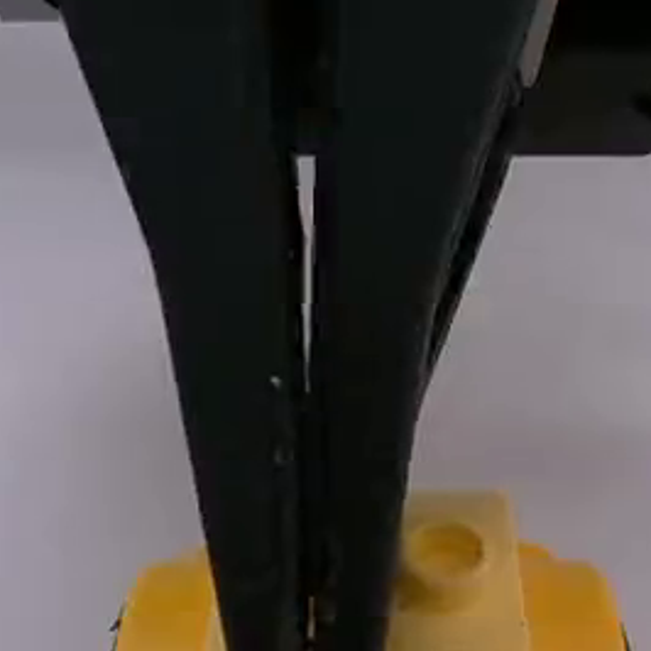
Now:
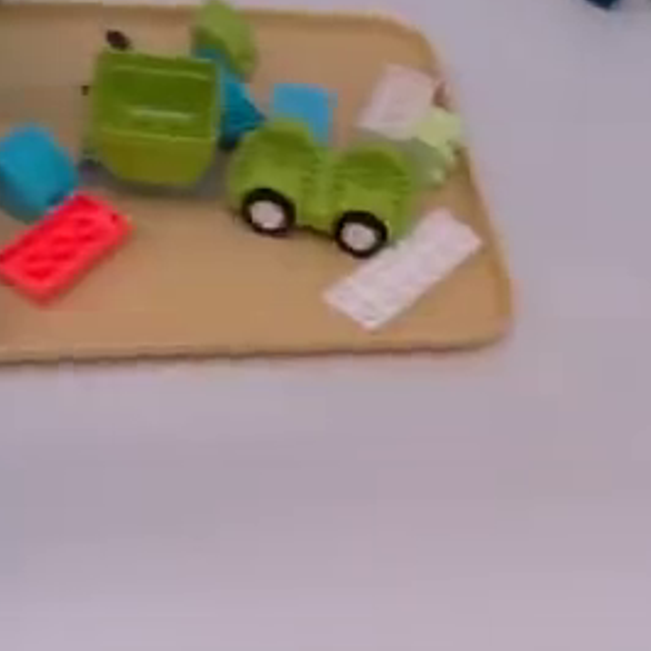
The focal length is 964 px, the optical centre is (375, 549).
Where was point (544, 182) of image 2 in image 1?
out of view
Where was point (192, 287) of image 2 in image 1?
out of view
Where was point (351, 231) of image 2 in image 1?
out of view
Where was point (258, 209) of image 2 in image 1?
out of view
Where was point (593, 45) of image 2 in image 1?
out of view
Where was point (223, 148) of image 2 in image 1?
out of view
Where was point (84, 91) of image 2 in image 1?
out of view
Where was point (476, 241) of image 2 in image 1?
out of view
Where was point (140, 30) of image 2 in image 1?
out of view
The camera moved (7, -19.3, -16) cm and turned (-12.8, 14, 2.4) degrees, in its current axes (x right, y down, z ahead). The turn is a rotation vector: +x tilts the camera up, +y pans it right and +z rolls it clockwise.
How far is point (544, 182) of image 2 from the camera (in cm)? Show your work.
Same point in image 1: out of view, so can't triangulate
Estimated depth ≈ 56.8 cm
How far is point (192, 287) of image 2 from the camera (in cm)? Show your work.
Same point in image 1: out of view, so can't triangulate
Estimated depth ≈ 47.6 cm
